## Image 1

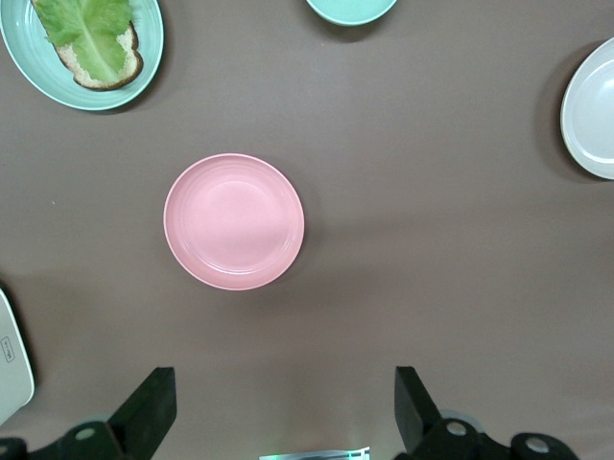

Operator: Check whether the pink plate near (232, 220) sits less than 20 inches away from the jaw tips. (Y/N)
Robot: Y
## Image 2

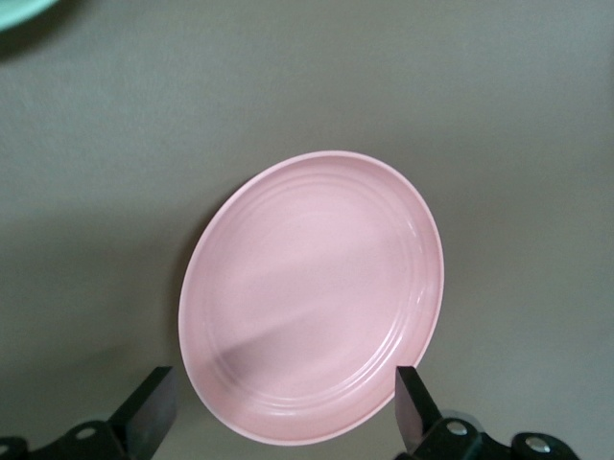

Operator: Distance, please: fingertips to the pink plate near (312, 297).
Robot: around 3.9 inches
